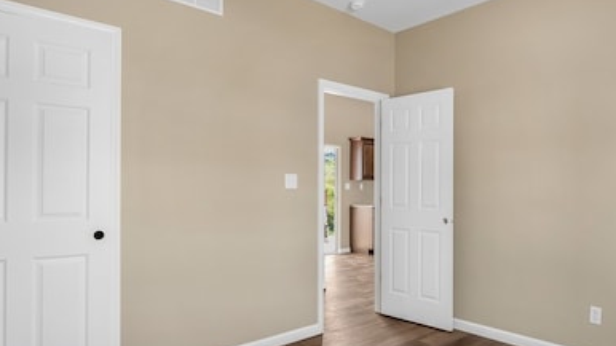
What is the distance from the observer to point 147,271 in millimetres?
2895

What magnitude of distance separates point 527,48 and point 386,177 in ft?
5.62

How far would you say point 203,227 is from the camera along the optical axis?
10.3ft

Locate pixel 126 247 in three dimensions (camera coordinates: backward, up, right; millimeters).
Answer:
(-2826, -472, -1104)

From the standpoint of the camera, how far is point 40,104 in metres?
2.57

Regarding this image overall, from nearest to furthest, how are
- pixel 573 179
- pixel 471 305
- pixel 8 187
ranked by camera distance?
pixel 8 187, pixel 573 179, pixel 471 305

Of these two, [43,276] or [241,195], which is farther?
[241,195]

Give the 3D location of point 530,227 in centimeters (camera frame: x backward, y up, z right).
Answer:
(-322, -44, 180)

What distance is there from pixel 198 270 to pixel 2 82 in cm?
156

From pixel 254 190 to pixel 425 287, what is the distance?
1.81 metres

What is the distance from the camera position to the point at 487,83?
3.54 metres

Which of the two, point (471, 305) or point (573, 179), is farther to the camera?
point (471, 305)

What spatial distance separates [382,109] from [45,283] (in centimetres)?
304

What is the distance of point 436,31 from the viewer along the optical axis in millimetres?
3964

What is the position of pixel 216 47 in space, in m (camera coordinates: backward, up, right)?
(-3.23, 0.91, -0.64)

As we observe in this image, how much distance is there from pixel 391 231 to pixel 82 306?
2608 millimetres

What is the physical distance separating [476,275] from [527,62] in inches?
72.8

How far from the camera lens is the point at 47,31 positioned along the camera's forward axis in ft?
8.54

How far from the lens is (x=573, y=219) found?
117 inches

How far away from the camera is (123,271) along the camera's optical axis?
2.81 m

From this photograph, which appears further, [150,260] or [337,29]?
[337,29]

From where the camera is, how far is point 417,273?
3.90m

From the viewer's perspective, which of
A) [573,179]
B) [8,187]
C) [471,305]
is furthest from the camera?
[471,305]
